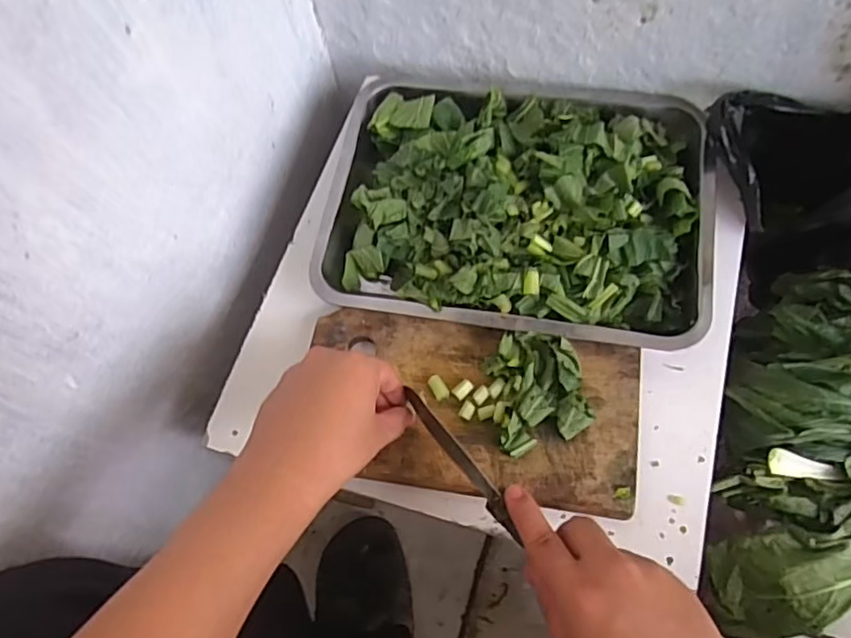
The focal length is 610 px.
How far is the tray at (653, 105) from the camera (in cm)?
56.4
